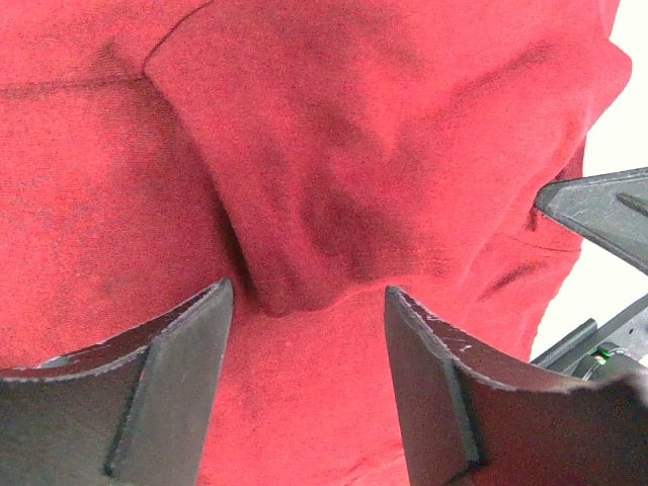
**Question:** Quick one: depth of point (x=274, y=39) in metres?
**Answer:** 0.127 m from the camera.

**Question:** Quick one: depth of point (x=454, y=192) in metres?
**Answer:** 0.165 m from the camera.

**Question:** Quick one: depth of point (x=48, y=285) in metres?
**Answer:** 0.128 m from the camera.

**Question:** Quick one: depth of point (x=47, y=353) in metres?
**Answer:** 0.135 m from the camera.

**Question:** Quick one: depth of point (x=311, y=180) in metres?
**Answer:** 0.150 m from the camera.

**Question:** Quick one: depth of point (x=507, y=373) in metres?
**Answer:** 0.071 m from the camera.

